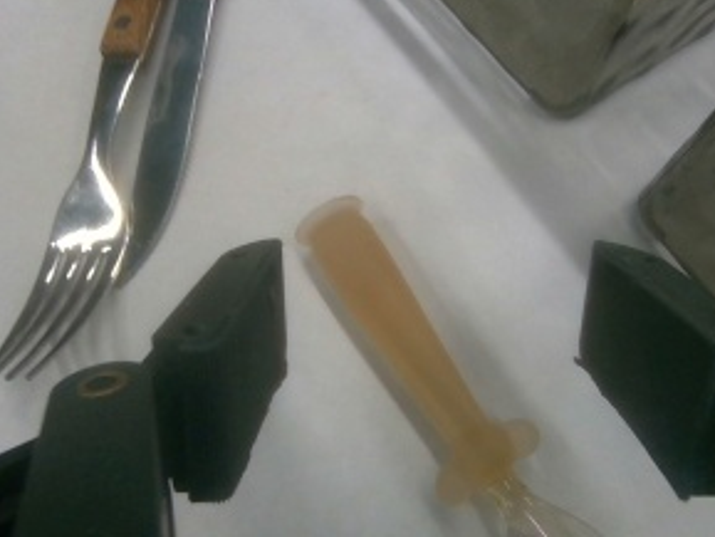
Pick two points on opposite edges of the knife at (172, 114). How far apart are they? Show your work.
Actual size ≈ 1.5 cm
Edge pixels: (149, 110), (192, 119)
Size in the image = √((192 - 149)² + (119 - 110)²) = 44 px
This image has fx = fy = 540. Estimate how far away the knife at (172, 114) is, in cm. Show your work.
Distance from the camera = focal length · actual size / size in the image = 540 · 1.5 / 44 = 18.4 cm
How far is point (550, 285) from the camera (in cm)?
15.3
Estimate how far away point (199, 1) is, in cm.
18.8
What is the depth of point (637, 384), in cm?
8.2
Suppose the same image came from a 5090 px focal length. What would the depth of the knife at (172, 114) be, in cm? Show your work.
Distance from the camera = focal length · actual size / size in the image = 5090 · 1.5 / 44 = 173.5 cm
